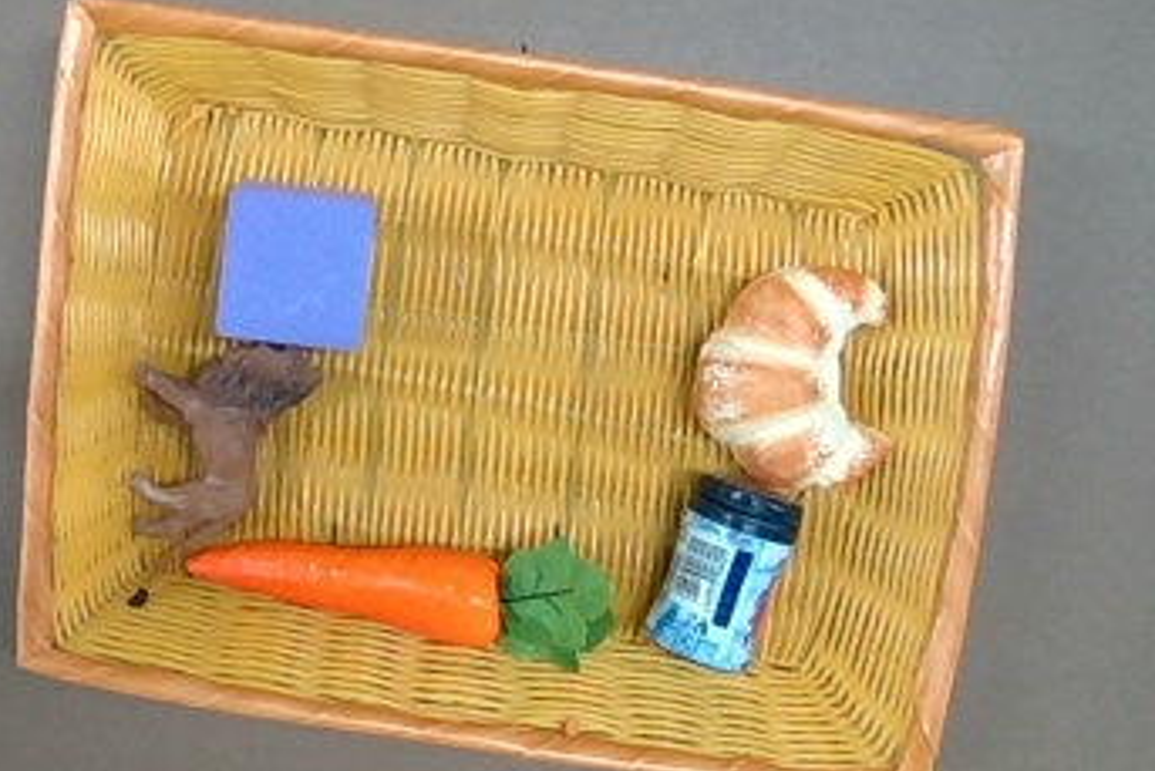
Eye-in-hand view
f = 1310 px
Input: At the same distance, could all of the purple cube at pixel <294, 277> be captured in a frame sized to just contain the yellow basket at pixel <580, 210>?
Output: yes
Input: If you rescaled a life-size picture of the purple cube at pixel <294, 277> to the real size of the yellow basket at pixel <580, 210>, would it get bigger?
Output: yes
